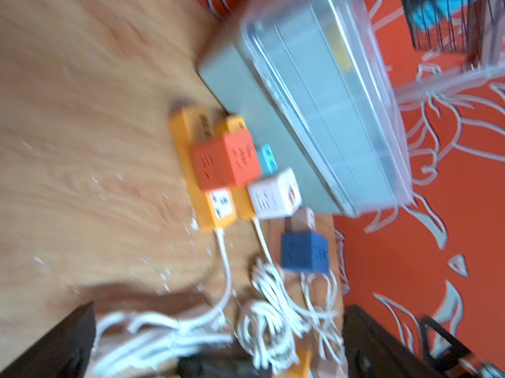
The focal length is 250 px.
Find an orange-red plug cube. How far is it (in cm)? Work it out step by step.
Pixel: (225, 160)
Endpoints: (194, 168), (256, 154)
Span in pixels = √((256 − 194)² + (168 − 154)²) = 64 px
True span ≈ 7.9 cm
Depth = focal length × true span / span in pixels = 250 × 7.9 / 64 = 30.9 cm
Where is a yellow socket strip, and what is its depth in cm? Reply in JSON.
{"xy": [190, 121], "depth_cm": 33.1}
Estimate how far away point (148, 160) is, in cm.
30.6
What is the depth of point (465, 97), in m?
0.619
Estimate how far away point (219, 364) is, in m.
0.275
